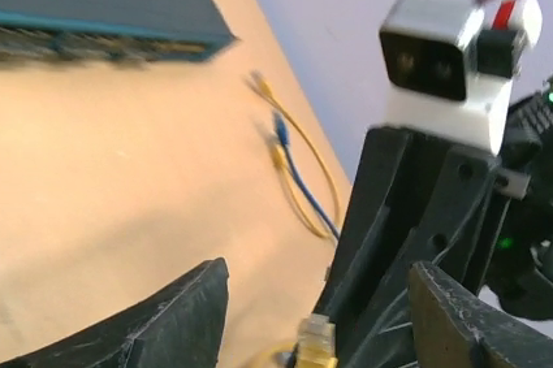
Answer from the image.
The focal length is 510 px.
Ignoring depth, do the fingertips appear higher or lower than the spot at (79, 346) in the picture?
The fingertips are higher in the picture.

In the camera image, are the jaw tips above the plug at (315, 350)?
Yes.

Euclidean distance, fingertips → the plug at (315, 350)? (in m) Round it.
0.05 metres from the fingertips.

